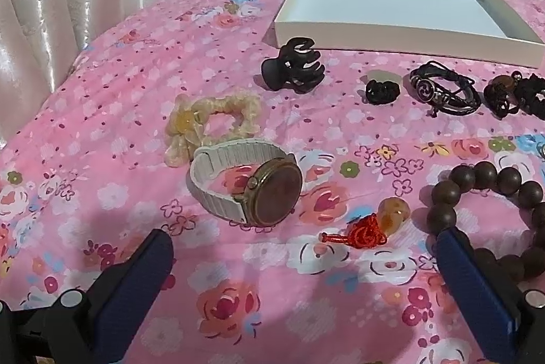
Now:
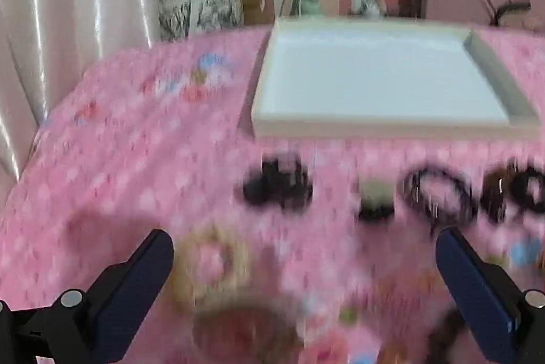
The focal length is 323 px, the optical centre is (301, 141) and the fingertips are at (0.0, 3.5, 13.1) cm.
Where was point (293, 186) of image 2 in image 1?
[307, 69]
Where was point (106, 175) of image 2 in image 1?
[139, 68]
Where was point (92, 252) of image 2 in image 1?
[116, 123]
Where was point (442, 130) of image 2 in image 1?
[448, 42]
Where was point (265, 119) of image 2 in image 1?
[286, 22]
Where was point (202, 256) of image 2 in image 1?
[217, 120]
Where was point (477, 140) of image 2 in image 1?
[482, 61]
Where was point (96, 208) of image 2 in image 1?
[127, 93]
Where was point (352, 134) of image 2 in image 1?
[364, 47]
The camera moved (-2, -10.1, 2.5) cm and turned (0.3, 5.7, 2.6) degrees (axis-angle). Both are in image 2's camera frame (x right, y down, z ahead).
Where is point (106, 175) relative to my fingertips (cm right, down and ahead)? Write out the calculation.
Match in image 1: (139, 68)
Lens distortion: too large to triangulate
Estimated depth ~ 28.5 cm
Right of the camera ~ -20.0 cm
Down from the camera ~ 3.5 cm
Offset = (right, down, depth) - fingertips = (-20.0, 3.5, 28.5) - (0.0, 3.5, 13.1) = (-20.0, 0.0, 15.4) cm
Would the fingertips close on that exact spot? no
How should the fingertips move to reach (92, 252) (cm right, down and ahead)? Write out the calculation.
Match in image 1: (116, 123)
Lens distortion: too large to triangulate
Estimated depth ~ 22.1 cm
Right of the camera ~ -17.9 cm
Down from the camera ~ 9.5 cm
Offset = (right, down, depth) - fingertips = (-17.9, 9.5, 22.1) - (0.0, 3.5, 13.1) = (-17.9, 6.0, 9.0) cm
Would the fingertips close on that exact spot? no
